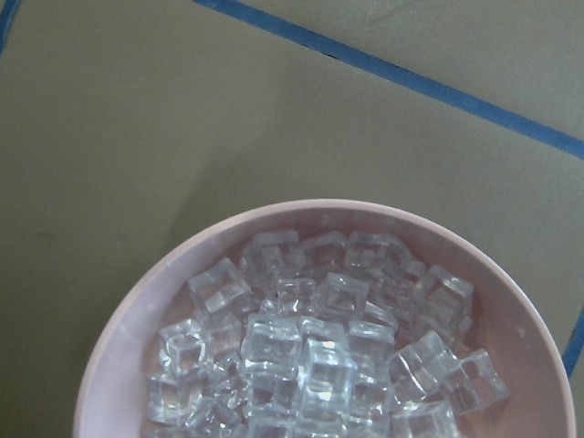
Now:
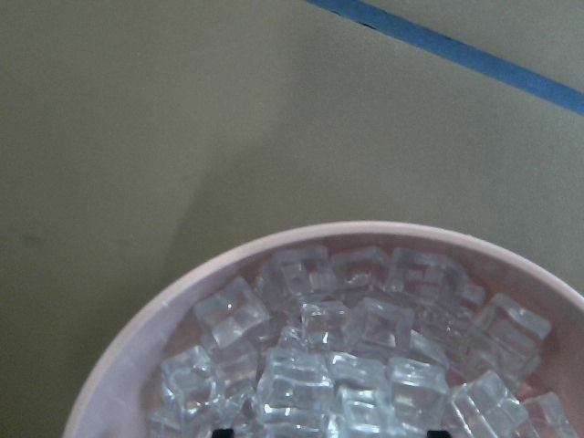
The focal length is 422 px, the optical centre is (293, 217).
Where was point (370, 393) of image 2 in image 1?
[332, 344]
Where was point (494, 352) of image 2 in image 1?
[433, 315]
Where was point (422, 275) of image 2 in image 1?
[374, 253]
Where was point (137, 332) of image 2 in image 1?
[146, 288]
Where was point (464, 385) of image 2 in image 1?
[411, 344]
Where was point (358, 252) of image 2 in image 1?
[323, 236]
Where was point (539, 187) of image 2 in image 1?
[475, 187]
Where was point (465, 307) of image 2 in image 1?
[409, 280]
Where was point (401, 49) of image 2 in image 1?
[359, 75]
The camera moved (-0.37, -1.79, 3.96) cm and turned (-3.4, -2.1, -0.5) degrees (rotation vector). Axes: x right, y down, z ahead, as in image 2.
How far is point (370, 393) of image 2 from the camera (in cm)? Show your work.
Match in image 1: (332, 344)
Lens distortion: small
Without the rotation = (332, 344) rotated by (3.4, 2.1, 0.5) degrees = (346, 318)
Parallax in y = 318 − 393 = -75 px
Pixels from centre = 318 − 217 = 101 px
Depth = (focal length × move down − pixels from centre × move ahead) ÷ parallax = (422 × (-1.79) − 101 × 3.96) ÷ (-75) = (-755.38 − 399.96) ÷ (-75) = -1155.34 ÷ (-75) = 15.4 cm
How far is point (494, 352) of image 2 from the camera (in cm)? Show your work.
Match in image 1: (433, 315)
Lens distortion: small
Without the rotation = (433, 315) rotated by (3.4, 2.1, 0.5) degrees = (448, 291)
Parallax in y = 291 − 352 = -61 px
Pixels from centre = 291 − 217 = 74 px
Depth = (focal length × move down − pixels from centre × move ahead) ÷ parallax = (422 × (-1.79) − 74 × 3.96) ÷ (-61) = (-755.38 − 293.04) ÷ (-61) = -1048.42 ÷ (-61) = 17.2 cm
